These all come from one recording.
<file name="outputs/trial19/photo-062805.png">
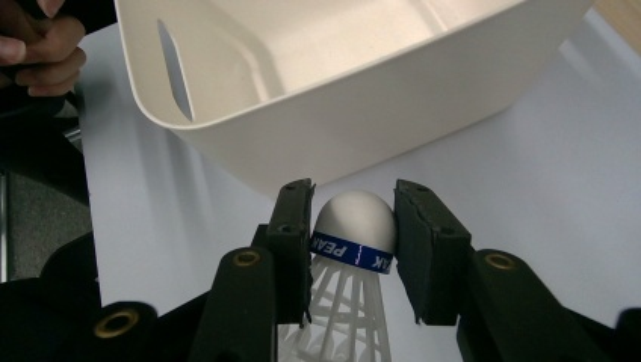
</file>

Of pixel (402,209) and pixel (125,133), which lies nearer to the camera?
Pixel (402,209)
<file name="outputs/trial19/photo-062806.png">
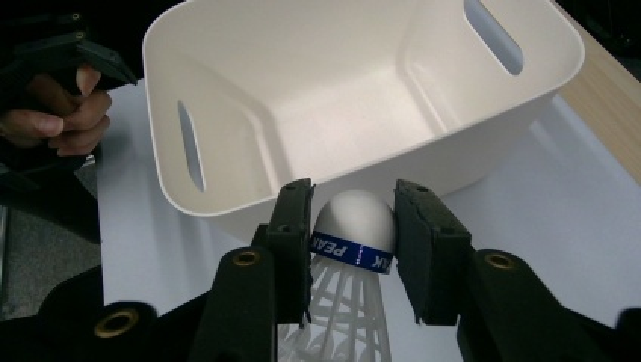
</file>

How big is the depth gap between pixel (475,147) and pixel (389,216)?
0.121 meters
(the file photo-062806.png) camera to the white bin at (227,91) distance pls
0.329 meters
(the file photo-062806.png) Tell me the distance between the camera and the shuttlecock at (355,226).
0.087 meters
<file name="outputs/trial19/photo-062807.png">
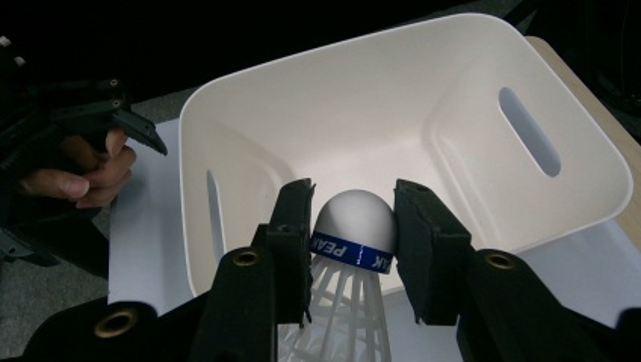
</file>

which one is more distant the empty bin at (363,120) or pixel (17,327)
Pixel (17,327)
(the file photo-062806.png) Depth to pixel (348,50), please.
0.339 meters
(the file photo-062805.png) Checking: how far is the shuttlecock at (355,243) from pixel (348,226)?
0.005 meters
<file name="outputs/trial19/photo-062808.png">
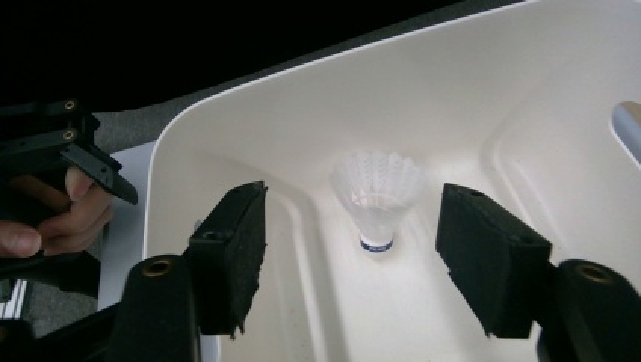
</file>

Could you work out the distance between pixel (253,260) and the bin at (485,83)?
0.198 meters
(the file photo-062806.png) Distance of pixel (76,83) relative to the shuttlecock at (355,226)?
0.275 meters
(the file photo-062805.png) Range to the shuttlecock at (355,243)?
0.086 meters
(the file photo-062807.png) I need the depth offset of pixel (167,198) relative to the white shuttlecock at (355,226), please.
0.289 meters
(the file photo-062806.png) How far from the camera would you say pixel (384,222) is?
0.089 meters
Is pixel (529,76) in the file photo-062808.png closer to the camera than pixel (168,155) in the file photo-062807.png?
Yes
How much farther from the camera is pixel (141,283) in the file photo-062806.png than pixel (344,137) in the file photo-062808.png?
0.084 meters
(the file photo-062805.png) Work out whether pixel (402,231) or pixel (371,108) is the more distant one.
Pixel (371,108)
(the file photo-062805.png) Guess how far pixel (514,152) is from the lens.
0.269 meters
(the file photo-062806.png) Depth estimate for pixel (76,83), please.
0.254 meters
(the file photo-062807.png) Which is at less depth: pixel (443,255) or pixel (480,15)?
Pixel (443,255)
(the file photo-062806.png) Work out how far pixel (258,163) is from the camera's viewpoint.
0.350 meters
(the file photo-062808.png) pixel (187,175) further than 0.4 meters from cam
No
